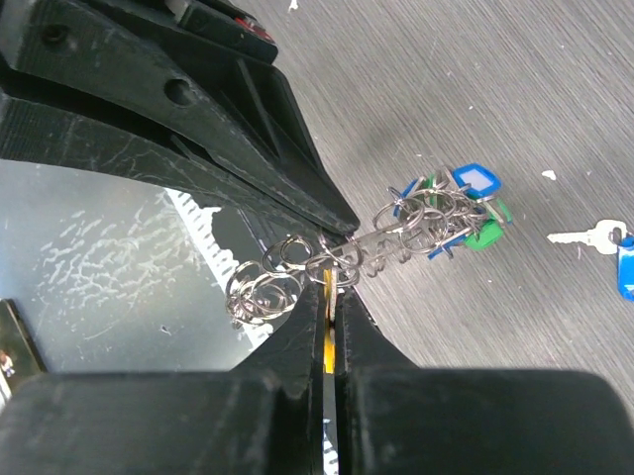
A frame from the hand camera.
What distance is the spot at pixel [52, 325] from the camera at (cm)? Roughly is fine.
The distance from the camera to the spot at pixel [52, 325] is 58 centimeters.
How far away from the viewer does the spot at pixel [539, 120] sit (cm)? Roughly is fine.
The spot at pixel [539, 120] sits 33 centimeters from the camera.
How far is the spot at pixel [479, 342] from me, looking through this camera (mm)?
The range from the camera to the spot at pixel [479, 342] is 354 millimeters.
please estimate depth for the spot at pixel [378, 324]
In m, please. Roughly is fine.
The spot at pixel [378, 324] has a depth from the camera of 0.39 meters.
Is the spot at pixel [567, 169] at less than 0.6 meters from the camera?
Yes.
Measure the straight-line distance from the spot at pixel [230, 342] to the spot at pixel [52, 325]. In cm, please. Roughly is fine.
The vector from the spot at pixel [230, 342] to the spot at pixel [52, 325] has a length of 28 centimeters.
